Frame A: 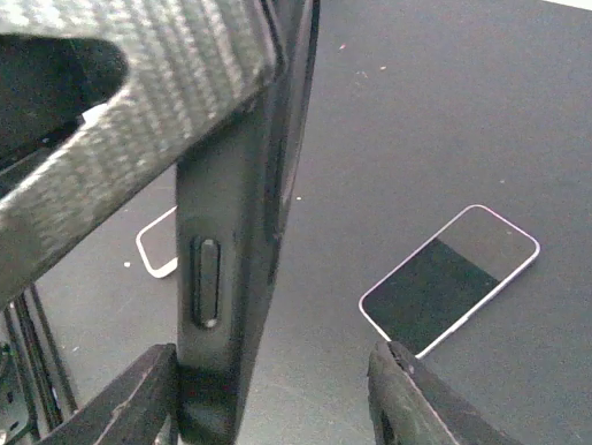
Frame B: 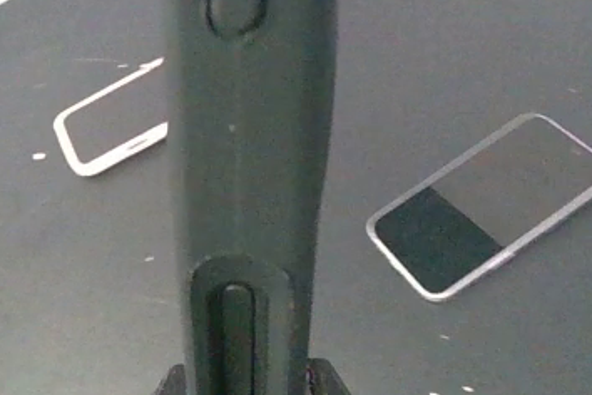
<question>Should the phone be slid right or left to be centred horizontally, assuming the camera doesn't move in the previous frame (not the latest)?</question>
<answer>Left.</answer>
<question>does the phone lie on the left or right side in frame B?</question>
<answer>Right.</answer>
